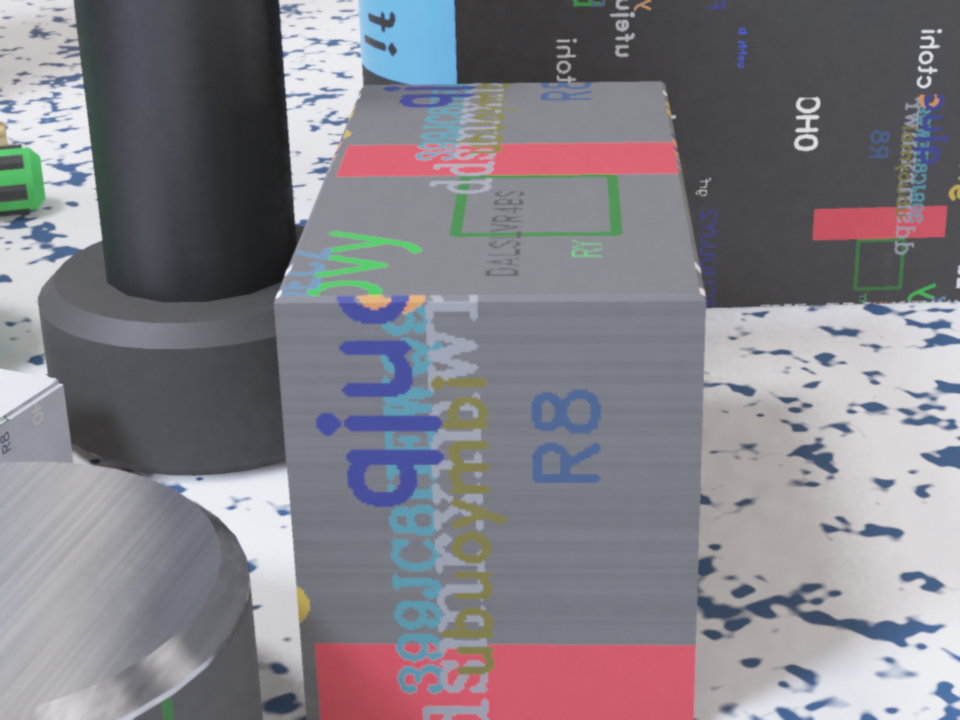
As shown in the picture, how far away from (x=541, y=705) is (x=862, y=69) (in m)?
0.204

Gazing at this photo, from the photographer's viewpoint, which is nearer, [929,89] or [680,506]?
[680,506]

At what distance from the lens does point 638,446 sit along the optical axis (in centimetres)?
26.4

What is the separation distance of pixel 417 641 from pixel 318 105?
37.9 cm

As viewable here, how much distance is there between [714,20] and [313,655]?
0.203 meters

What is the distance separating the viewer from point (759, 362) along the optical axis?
16.37 inches

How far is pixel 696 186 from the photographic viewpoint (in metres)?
0.433

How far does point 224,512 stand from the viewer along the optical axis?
355 millimetres

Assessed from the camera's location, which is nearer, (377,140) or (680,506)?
(680,506)

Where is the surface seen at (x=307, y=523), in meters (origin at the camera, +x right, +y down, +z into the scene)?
(-0.027, 0.025, 0.272)

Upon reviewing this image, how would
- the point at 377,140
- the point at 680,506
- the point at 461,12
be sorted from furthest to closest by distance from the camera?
the point at 461,12, the point at 377,140, the point at 680,506

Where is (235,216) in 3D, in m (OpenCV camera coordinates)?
(-0.051, -0.030, 0.361)

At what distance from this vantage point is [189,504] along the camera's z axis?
0.285 meters

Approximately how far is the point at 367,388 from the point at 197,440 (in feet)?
0.358

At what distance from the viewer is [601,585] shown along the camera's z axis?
27.4 centimetres

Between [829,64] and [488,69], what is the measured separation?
0.269 ft

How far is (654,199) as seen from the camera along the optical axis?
0.293 metres

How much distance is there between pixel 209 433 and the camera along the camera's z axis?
1.187 feet

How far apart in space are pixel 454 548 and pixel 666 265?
0.055m

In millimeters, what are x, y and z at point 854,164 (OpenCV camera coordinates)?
(92, -48, 431)

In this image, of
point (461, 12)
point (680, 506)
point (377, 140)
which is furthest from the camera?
point (461, 12)

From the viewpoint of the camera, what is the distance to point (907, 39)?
41.8cm
